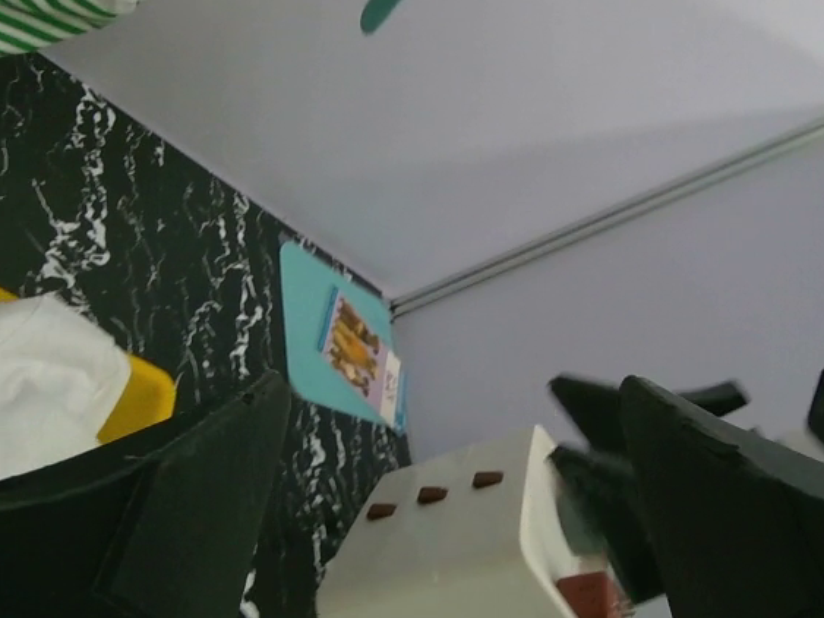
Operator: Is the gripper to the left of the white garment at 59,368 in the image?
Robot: nope
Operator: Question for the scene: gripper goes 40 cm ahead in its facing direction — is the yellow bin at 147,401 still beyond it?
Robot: nope
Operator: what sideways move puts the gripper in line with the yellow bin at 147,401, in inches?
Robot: 10.3 in to the left
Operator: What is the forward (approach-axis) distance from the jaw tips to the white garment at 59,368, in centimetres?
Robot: 12.7 cm
